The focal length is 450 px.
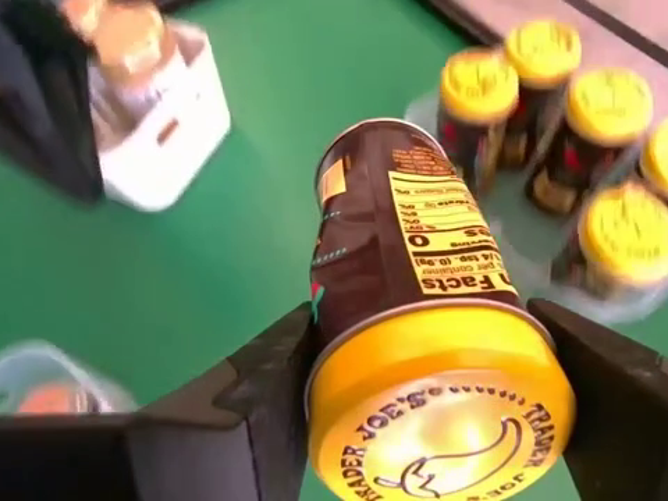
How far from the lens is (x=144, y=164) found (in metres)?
0.359

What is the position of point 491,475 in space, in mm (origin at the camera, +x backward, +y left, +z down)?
(-85, -31, 44)

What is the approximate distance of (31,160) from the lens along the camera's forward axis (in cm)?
19.8

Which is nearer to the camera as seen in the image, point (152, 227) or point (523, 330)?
point (523, 330)

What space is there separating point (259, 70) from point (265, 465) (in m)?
0.457

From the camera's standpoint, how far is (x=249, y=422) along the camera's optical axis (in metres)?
0.062

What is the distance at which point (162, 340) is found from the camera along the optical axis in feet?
1.155

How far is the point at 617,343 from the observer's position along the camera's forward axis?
75 mm

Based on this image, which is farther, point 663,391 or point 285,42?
point 285,42

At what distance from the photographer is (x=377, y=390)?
0.072 metres

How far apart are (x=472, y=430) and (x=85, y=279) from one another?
1.239 ft

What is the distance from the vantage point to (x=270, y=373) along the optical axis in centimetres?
7.2

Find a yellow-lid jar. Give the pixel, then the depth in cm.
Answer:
(412,301), 8.0 cm

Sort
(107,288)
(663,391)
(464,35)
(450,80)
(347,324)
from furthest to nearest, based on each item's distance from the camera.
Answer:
1. (464,35)
2. (107,288)
3. (450,80)
4. (347,324)
5. (663,391)

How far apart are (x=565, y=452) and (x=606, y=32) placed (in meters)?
2.009

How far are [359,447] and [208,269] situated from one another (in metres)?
0.314

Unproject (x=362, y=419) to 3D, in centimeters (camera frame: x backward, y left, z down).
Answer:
(-7.4, -0.5, 2.8)

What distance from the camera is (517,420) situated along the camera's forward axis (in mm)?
76
